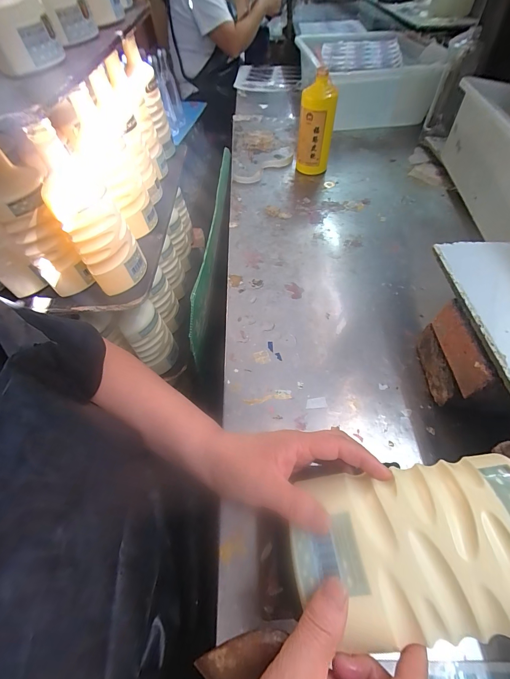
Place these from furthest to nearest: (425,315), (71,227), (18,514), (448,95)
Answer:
(448,95) → (425,315) → (71,227) → (18,514)

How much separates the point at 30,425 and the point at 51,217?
35.1 cm

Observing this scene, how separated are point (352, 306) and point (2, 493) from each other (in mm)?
477

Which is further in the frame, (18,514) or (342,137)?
(342,137)

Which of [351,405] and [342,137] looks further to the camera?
[342,137]

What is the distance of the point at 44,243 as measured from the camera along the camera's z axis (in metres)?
0.441

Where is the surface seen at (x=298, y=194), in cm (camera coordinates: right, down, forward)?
(10.5, -35.1, 70.7)

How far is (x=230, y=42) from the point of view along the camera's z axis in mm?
894

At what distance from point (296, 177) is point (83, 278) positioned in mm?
557

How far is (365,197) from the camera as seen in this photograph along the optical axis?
68.4cm

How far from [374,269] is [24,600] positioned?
0.601 meters

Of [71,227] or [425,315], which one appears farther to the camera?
[425,315]

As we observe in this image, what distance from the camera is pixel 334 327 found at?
1.557 feet

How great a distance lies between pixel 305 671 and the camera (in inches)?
6.35

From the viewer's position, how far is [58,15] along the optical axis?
381 mm

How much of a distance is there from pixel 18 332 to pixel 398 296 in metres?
0.530

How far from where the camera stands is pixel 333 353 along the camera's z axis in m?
0.446

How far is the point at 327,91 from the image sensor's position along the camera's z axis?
0.587 meters

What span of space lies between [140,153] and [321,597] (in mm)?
695

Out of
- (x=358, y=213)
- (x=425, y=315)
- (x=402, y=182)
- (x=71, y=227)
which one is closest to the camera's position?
(x=71, y=227)

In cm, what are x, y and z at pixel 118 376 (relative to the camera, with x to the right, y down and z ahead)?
(-14.7, 4.0, 31.8)

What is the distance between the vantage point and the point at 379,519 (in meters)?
0.210

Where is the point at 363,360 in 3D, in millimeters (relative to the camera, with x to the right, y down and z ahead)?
(163, 32, 440)
